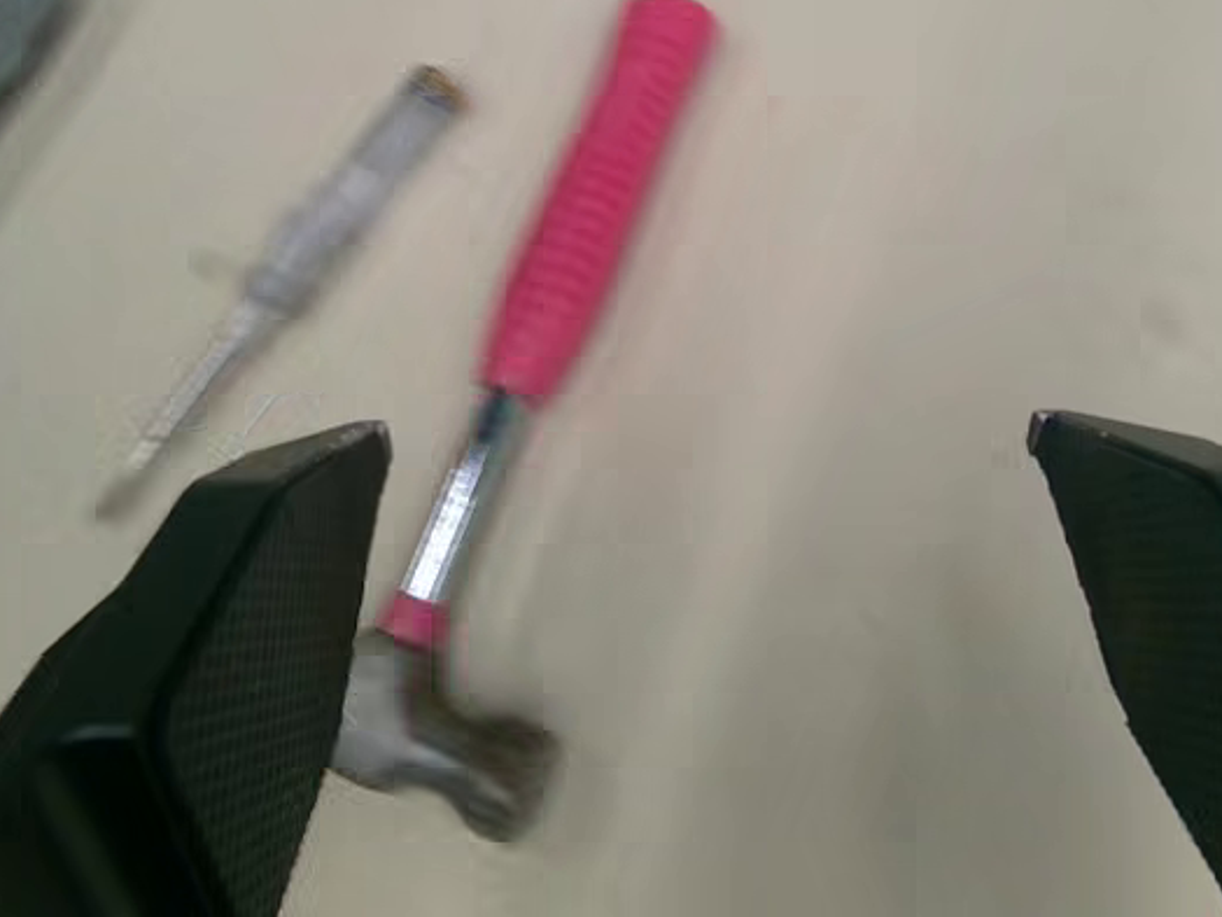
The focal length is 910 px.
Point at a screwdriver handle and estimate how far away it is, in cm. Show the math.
Location: (567, 262)
Endpoints: (555, 177), (636, 212)
Apparent span = √((636 − 555)² + (212 − 177)²) = 88 px
Actual span ≈ 1.9 cm
Depth = focal length × actual span ÷ apparent span = 910 × 1.9 ÷ 88 = 19.6 cm
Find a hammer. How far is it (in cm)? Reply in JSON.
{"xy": [402, 740], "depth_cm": 15.5}
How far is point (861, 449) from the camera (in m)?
0.170
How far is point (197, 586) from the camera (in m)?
0.063
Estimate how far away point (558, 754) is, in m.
0.159
